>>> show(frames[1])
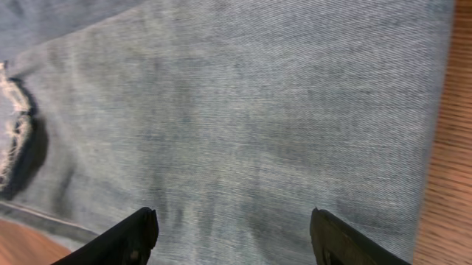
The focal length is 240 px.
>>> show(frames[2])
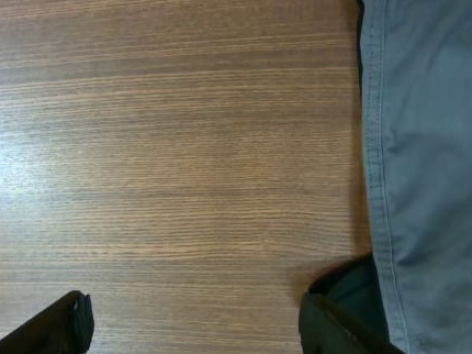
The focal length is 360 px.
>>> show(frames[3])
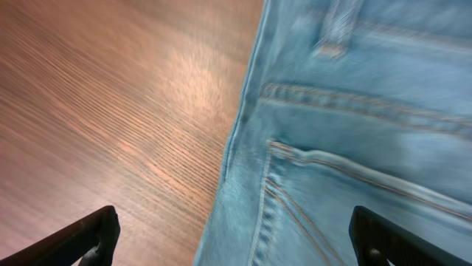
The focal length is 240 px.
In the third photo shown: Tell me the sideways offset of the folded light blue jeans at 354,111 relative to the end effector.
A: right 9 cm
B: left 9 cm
A
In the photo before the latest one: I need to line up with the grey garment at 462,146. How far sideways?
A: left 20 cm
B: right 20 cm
B
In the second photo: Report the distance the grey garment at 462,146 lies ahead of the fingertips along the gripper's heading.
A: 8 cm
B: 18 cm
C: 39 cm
B
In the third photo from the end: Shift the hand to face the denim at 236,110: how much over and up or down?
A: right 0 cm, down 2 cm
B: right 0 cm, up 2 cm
B
